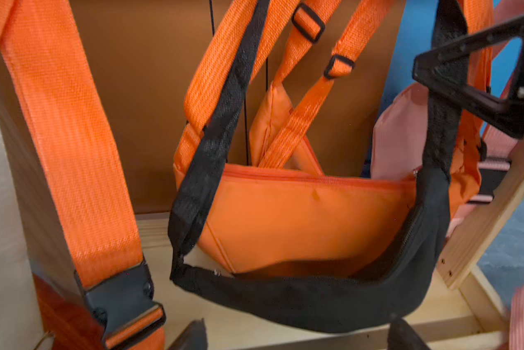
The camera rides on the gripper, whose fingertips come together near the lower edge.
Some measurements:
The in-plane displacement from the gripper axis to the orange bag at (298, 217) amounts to 0.1 centimeters to the left and 7.8 centimeters down.
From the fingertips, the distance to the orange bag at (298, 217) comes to 19.6 centimeters.
